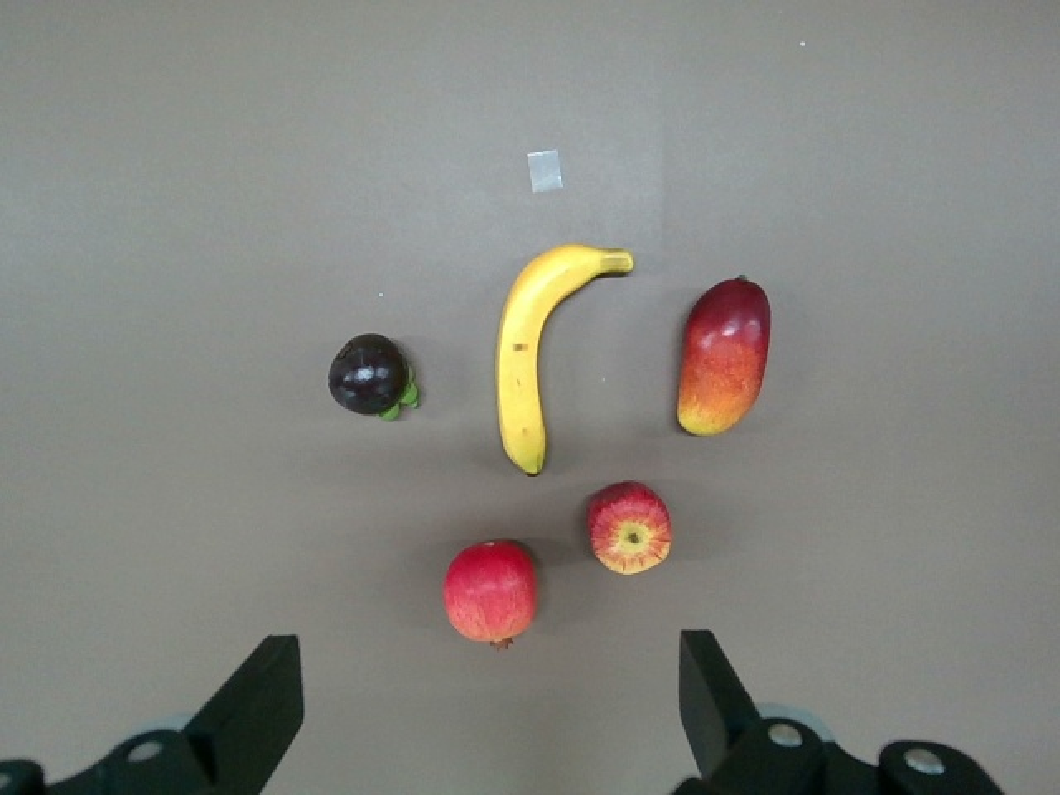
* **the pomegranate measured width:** 0.072 m
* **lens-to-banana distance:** 0.478 m
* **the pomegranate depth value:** 0.490 m
